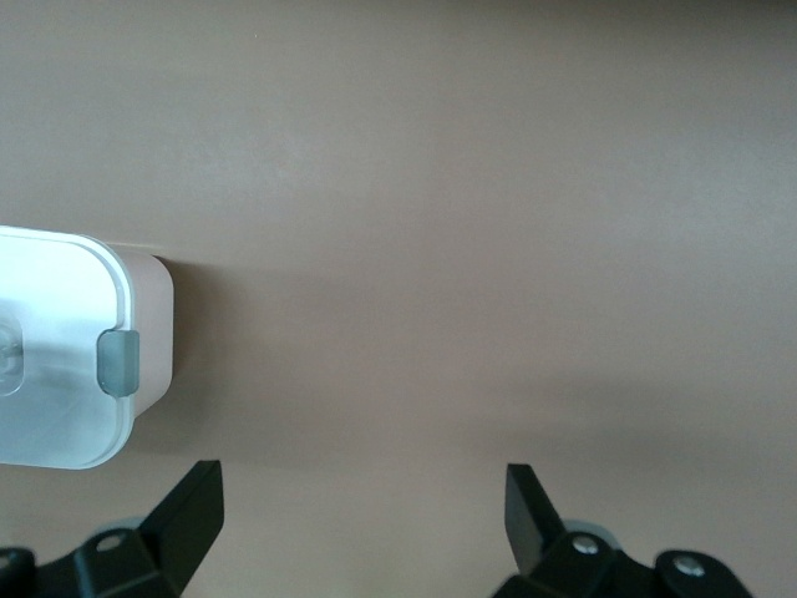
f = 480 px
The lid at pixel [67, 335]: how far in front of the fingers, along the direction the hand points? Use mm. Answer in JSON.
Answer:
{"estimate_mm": 300}
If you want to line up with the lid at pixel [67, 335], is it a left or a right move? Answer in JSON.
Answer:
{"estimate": "left"}
